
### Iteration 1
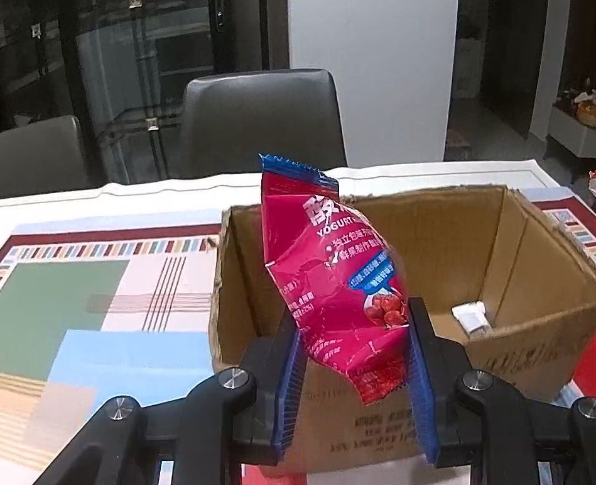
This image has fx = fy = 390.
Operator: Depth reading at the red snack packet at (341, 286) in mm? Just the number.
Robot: 95

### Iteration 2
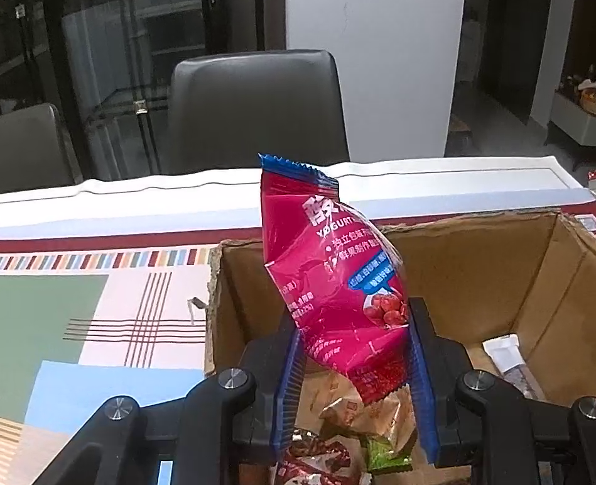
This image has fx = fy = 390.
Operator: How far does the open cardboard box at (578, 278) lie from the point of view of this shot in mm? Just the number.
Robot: 212
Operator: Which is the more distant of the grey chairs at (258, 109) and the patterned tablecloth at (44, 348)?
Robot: grey chairs
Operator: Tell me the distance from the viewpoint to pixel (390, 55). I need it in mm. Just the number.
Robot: 1152
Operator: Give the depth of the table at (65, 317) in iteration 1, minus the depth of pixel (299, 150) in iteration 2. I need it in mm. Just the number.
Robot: -398
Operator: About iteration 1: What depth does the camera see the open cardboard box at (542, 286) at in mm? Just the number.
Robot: 253

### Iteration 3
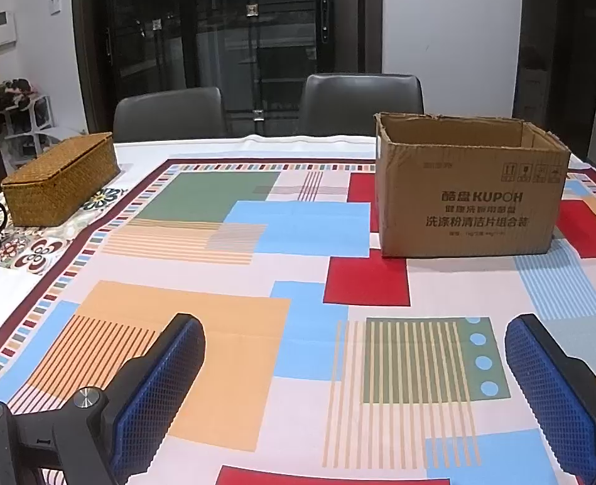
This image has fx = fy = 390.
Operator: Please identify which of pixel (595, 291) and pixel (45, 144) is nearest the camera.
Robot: pixel (595, 291)
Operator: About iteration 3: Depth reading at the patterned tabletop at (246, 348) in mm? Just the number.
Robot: 379
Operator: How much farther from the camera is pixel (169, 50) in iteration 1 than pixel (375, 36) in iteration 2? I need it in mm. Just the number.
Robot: 190
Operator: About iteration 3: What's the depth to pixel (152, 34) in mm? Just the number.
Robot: 1690
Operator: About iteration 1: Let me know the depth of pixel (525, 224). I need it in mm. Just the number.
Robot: 267
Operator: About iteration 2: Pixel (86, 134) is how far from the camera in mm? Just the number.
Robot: 1438
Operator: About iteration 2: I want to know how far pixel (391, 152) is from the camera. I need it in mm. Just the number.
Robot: 1398
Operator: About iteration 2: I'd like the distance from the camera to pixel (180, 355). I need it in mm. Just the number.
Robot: 335
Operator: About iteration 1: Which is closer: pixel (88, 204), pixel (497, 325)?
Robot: pixel (497, 325)
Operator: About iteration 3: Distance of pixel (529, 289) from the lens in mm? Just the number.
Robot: 400
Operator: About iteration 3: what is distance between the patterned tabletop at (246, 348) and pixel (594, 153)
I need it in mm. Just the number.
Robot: 3043
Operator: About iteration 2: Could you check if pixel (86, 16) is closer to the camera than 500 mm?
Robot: no
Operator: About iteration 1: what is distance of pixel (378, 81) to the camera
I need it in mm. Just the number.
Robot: 1265
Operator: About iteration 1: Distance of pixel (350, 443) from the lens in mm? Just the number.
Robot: 221
